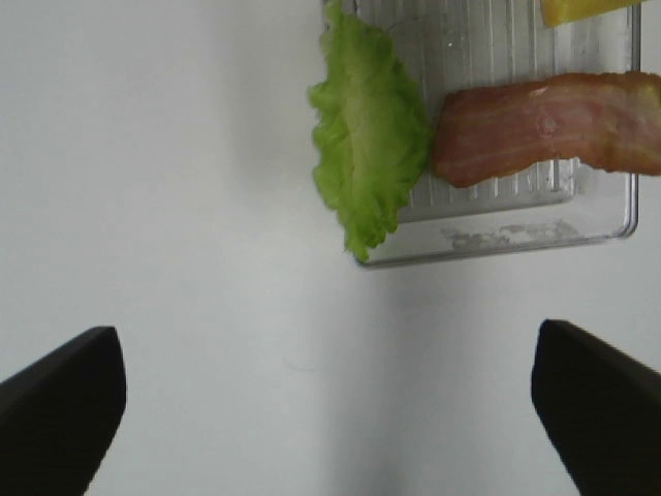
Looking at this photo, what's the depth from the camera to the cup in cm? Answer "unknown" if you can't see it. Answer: unknown
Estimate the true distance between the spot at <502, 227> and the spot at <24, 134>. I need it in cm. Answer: Approx. 26.1 centimetres.
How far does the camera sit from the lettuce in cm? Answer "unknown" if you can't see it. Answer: Approx. 24.8 centimetres.
